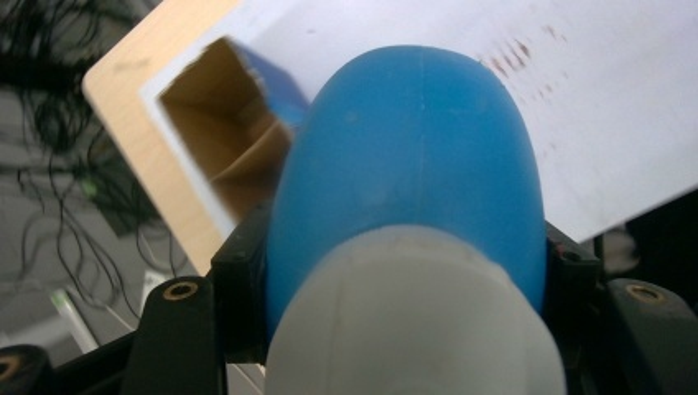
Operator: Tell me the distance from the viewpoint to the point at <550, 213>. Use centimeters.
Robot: 44.4 cm
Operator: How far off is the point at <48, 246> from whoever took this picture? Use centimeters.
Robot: 130.0 cm
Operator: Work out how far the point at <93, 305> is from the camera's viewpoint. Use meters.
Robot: 1.295 m
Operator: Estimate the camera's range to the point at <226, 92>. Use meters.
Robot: 0.426 m
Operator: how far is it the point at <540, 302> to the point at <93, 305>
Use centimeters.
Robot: 160.6 cm
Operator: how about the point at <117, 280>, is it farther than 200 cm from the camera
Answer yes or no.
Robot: No
